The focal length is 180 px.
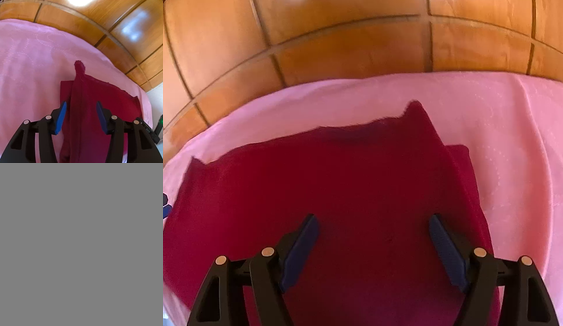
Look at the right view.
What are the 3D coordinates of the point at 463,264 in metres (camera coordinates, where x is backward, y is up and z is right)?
(-0.060, -0.044, 0.044)

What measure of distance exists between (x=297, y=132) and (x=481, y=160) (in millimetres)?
267

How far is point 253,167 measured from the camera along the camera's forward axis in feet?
0.610

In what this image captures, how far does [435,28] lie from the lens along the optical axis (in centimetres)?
32.1

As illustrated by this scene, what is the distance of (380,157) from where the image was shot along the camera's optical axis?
0.533 ft

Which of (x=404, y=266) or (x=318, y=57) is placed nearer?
(x=404, y=266)

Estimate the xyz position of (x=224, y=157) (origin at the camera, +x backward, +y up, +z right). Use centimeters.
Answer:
(-21.6, 1.2, -21.6)

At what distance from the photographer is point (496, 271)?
0.048 m

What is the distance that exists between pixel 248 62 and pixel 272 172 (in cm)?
42.9

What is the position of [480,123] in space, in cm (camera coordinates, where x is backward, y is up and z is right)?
(-21.4, 5.9, 16.9)

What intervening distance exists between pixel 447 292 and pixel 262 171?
8.13 inches

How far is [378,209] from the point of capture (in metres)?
0.130

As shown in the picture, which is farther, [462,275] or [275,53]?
[275,53]

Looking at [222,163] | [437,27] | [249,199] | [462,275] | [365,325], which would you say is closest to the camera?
[462,275]

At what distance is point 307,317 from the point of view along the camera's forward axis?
85mm

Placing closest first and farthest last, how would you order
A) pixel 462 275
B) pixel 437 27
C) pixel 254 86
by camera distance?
1. pixel 462 275
2. pixel 437 27
3. pixel 254 86

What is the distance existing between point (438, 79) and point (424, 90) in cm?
6.3

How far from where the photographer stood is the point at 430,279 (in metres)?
0.089

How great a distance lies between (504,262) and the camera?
58 millimetres

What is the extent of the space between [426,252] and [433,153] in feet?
0.276

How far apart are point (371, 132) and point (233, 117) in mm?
429

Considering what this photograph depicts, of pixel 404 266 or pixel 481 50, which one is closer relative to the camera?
pixel 404 266

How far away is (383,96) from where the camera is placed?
0.979 feet
